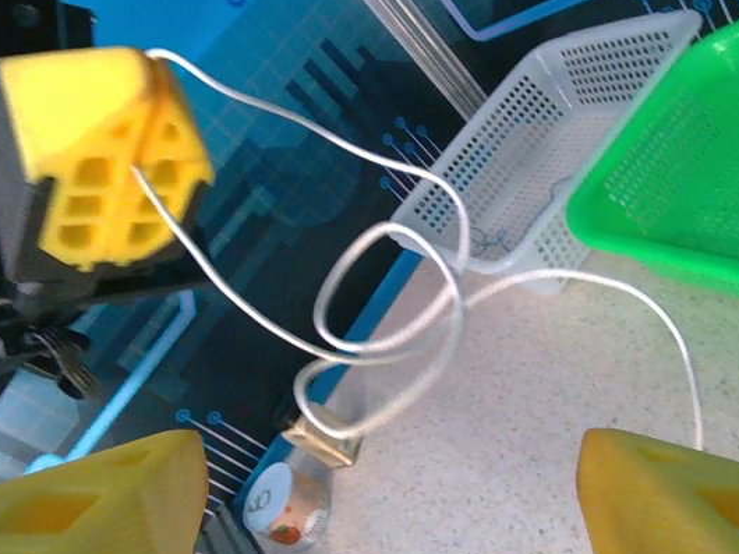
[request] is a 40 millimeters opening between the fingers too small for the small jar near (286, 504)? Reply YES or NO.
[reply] YES
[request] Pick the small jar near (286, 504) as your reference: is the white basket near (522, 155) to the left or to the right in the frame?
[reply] right
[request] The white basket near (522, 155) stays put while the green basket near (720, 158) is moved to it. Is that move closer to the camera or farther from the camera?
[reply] farther
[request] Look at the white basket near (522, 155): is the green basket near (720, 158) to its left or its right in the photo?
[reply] right
